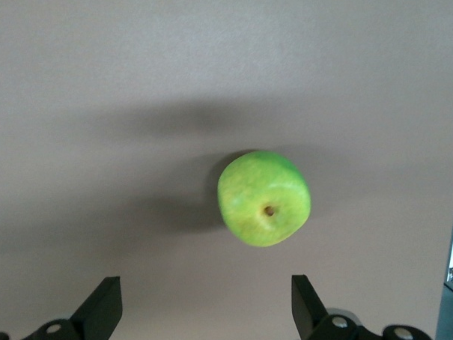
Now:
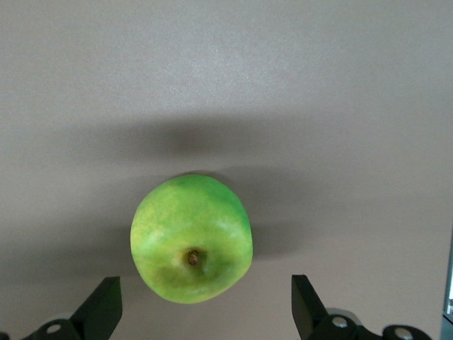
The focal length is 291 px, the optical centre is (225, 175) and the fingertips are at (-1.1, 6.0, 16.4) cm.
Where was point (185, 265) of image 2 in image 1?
[264, 216]
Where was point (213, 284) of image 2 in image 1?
[283, 230]
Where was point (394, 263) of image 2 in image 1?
[411, 220]
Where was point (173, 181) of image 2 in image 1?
[250, 155]
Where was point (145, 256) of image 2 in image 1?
[237, 210]
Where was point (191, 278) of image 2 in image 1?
[268, 226]
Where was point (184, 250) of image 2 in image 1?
[264, 205]
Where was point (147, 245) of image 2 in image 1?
[239, 201]
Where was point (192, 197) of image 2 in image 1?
[270, 166]
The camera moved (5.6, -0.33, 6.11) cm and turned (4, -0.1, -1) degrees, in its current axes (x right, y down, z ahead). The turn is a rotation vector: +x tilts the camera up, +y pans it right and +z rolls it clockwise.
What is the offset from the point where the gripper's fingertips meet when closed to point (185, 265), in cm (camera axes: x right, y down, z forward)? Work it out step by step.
Match in image 1: (264, 216)
Lens distortion: small
With the camera's turn undone = (264, 216) rotated by (-4, 0.1, 1) degrees = (264, 238)
Parallax in x = 264 − 185 = 79 px
Pixels from centre = 264 − 225 = 39 px
Depth = (focal length × move right − pixels from centre × move ahead) ÷ parallax = (291 × 5.6 − 39 × 6.11) ÷ 79 = (1629.6 − 238.29) ÷ 79 = 1391.31 ÷ 79 = 17.6 cm
Right of the camera = (x − centre x) × depth ÷ focal length = (185 − 225) × 17.6 ÷ 291 = -2.4 cm
Down from the camera = (y − centre y) × depth ÷ focal length = (265 − 175) × 17.6 ÷ 291 = 5.4 cm
From the fingertips = (right, down, depth) − fingertips = (-2.4, 5.4, 17.6) − (-1.1, 6.0, 16.4) = (-1.3, -0.6, 1.2) cm
Is that point where the fingertips would close? maybe
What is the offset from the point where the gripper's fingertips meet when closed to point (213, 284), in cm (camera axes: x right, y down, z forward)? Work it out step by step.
Match in image 1: (283, 230)
Lens distortion: small
With the camera's turn undone = (283, 230) rotated by (-4, 0.1, 1) degrees = (283, 252)
Parallax in x = 283 − 213 = 70 px
Pixels from centre = 283 − 225 = 58 px
Depth = (focal length × move right − pixels from centre × move ahead) ÷ parallax = (291 × 5.6 − 58 × 6.11) ÷ 70 = (1629.6 − 354.38) ÷ 70 = 1275.22 ÷ 70 = 18.2 cm
Right of the camera = (x − centre x) × depth ÷ focal length = (213 − 225) × 18.2 ÷ 291 = -0.8 cm
Down from the camera = (y − centre y) × depth ÷ focal length = (284 − 175) × 18.2 ÷ 291 = 6.8 cm
From the fingertips = (right, down, depth) − fingertips = (-0.8, 6.8, 18.2) − (-1.1, 6.0, 16.4) = (0.3, 0.8, 1.8) cm
Is that point where the fingertips would close? no
